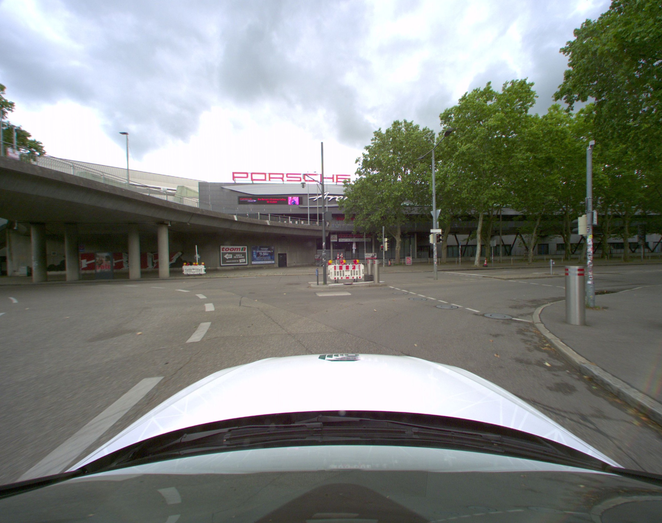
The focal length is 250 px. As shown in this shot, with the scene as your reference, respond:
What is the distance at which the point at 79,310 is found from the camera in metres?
8.07

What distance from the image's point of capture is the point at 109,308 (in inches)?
322

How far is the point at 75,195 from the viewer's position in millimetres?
15548

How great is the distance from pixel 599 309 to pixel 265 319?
9.26 m

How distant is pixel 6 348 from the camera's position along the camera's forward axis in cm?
450

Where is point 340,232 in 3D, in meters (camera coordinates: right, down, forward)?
(0.84, -4.66, 42.41)

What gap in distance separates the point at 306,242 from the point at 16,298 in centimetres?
3239

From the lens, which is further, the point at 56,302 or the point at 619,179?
the point at 619,179

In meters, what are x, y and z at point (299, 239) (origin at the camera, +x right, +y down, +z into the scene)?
(-5.98, -3.39, 41.17)

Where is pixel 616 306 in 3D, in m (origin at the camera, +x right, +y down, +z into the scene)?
(8.26, 1.33, 7.28)

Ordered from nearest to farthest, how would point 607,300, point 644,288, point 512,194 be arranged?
point 607,300, point 644,288, point 512,194

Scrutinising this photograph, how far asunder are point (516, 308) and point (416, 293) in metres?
3.71

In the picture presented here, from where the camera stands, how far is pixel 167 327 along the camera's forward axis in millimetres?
5770

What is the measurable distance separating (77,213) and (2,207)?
11.2ft

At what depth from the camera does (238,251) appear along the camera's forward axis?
34.1m

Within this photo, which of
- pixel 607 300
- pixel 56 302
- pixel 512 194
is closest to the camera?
pixel 607 300

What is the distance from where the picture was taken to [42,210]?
57.2ft

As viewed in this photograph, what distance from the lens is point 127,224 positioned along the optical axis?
942 inches

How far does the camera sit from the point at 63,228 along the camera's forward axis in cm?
2478

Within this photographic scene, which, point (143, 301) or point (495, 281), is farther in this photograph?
point (495, 281)

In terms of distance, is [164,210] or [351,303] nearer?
[351,303]

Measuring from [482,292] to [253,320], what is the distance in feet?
31.8

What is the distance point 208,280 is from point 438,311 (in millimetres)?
18980
